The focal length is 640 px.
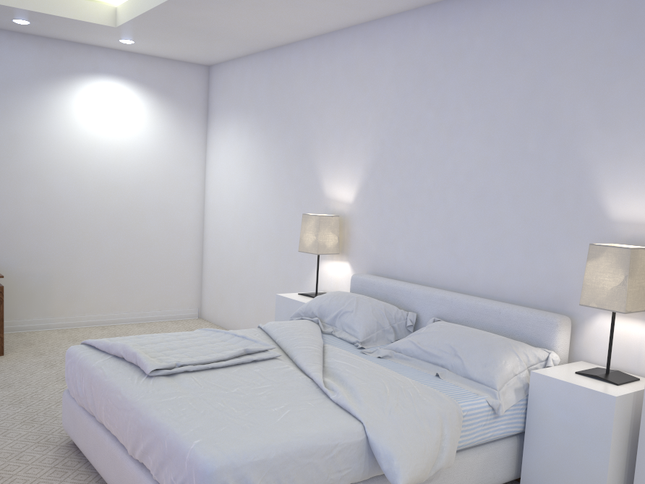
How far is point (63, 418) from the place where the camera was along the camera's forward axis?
3.19 meters

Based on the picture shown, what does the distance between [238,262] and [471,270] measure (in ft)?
9.03

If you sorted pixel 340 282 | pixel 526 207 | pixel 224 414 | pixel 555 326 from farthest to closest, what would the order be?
pixel 340 282 > pixel 526 207 > pixel 555 326 > pixel 224 414

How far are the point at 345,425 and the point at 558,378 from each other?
103 cm

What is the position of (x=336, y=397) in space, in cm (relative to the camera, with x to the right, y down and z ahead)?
(6, 62, 251)

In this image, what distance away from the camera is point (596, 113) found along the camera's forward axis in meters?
3.04

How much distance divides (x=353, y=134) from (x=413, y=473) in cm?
277

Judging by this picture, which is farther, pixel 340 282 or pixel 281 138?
pixel 281 138

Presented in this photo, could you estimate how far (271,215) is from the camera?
17.7 feet

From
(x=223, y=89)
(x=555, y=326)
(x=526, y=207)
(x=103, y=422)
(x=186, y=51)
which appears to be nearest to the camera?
(x=103, y=422)

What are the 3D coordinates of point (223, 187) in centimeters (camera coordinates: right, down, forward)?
(-94, -51, 611)

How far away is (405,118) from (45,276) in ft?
11.4

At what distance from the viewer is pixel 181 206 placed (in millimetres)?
6287

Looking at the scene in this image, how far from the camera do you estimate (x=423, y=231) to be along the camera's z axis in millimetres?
3959

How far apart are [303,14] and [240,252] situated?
2298 mm

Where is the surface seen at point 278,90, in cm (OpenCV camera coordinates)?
(-37, -125, 531)

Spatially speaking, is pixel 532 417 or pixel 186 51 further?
pixel 186 51

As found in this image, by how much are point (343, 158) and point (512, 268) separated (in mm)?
1646

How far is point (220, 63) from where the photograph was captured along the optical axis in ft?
20.1

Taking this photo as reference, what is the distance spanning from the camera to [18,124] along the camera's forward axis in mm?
5375

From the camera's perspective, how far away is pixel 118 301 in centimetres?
600

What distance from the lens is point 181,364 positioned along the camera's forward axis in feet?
9.15
